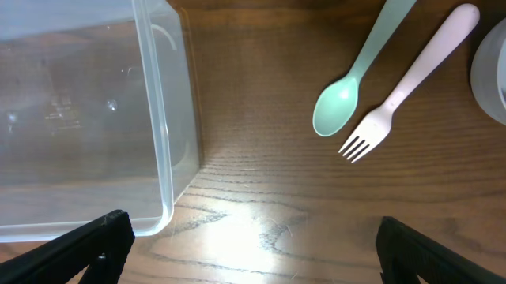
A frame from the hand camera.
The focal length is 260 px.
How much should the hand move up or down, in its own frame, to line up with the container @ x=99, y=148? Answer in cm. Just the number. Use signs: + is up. -4.9
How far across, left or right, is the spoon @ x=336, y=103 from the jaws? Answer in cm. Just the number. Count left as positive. -7.6
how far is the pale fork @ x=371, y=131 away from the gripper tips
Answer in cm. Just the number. 17.8
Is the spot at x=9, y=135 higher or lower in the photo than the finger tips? higher
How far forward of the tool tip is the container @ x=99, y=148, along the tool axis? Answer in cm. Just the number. 17.0
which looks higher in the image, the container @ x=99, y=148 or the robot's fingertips the container @ x=99, y=148
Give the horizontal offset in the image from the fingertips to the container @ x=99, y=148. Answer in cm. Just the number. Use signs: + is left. 16.2
